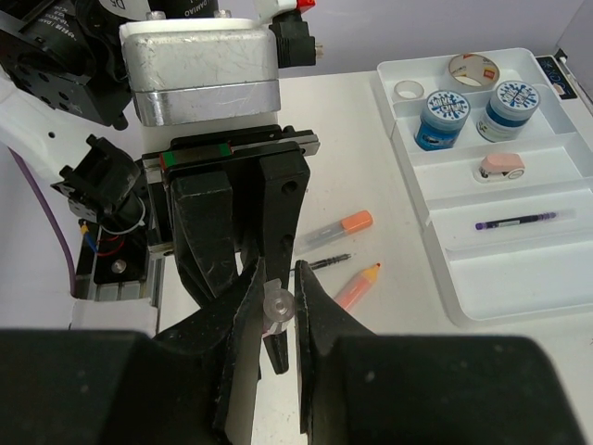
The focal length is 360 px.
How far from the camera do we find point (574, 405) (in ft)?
1.318

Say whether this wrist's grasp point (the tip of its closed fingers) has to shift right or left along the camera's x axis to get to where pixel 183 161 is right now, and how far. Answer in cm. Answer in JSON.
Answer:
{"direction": "left", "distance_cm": 3.9}

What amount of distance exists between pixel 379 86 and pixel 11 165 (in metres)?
0.627

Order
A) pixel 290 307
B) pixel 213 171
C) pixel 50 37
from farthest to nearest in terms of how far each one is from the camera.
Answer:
pixel 50 37
pixel 213 171
pixel 290 307

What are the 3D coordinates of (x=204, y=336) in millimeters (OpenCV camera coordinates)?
(-19, 22, 73)

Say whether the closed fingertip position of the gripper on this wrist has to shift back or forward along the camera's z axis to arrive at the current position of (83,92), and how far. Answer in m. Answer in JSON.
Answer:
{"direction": "forward", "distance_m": 0.060}

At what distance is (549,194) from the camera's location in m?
0.524

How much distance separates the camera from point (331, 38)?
25.70 inches

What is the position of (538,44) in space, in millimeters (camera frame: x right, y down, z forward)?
(469, -356, 694)

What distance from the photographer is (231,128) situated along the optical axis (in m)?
0.157

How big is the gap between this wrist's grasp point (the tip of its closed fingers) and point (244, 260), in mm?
56

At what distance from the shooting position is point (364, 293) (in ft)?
1.530

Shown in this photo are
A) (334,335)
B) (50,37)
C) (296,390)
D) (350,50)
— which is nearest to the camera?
(334,335)

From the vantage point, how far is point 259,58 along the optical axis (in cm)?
10.2

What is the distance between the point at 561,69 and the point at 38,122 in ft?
2.723

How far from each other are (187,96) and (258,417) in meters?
0.398

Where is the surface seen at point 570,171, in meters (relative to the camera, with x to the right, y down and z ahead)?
(0.412, -0.085, 0.540)

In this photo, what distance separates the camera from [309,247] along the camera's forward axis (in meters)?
0.497

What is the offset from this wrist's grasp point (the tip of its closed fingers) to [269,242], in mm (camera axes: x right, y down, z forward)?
(-7, -10, 26)

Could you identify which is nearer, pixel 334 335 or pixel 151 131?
pixel 334 335

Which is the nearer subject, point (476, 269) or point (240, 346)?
point (240, 346)

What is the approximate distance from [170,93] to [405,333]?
0.439m

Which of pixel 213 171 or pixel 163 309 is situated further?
pixel 163 309

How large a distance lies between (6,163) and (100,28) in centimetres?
55.3

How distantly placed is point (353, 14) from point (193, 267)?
591 mm

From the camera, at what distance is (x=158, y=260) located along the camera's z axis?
19.78 inches

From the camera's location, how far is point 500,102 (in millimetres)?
521
